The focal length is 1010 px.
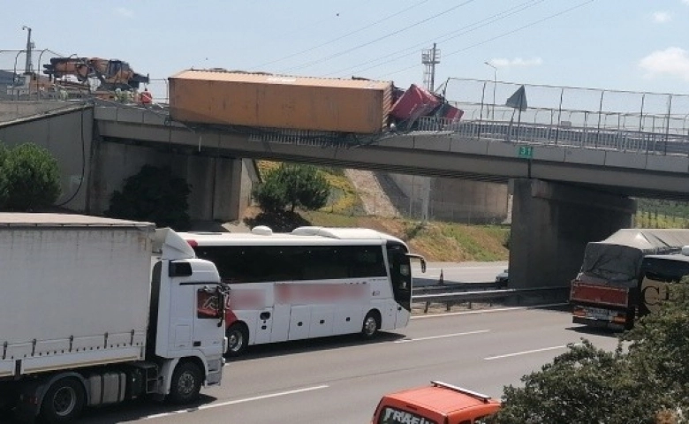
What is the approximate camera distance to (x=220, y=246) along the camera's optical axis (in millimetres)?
20109

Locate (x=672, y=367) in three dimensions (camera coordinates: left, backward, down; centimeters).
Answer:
(-322, -995, 152)

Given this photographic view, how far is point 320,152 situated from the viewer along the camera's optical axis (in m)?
42.0

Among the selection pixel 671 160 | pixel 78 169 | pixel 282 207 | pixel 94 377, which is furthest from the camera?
pixel 282 207

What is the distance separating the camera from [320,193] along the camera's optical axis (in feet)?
189

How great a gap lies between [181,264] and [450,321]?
14989 millimetres

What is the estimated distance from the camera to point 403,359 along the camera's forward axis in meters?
21.8

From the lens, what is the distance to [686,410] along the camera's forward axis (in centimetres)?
837

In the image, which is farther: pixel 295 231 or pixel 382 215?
pixel 382 215

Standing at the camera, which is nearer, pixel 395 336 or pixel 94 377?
pixel 94 377

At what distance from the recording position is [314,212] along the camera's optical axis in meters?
60.4

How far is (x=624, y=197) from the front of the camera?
52.1 m

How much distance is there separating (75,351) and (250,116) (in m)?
27.1

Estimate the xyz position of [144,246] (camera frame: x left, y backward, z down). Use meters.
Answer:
(2.94, -14.91, 0.50)

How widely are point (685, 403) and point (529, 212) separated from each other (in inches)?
1214

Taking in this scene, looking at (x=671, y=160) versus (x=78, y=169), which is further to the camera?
(x=78, y=169)

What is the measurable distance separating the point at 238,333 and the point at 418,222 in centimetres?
4602

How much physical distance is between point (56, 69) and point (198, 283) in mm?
41251

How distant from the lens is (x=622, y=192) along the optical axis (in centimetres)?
4666

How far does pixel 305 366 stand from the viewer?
801 inches

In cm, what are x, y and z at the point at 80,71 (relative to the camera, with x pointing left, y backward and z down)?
(1435, -5519, -762)

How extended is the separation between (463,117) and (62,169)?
17.8 m

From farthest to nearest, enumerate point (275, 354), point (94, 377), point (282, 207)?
point (282, 207), point (275, 354), point (94, 377)
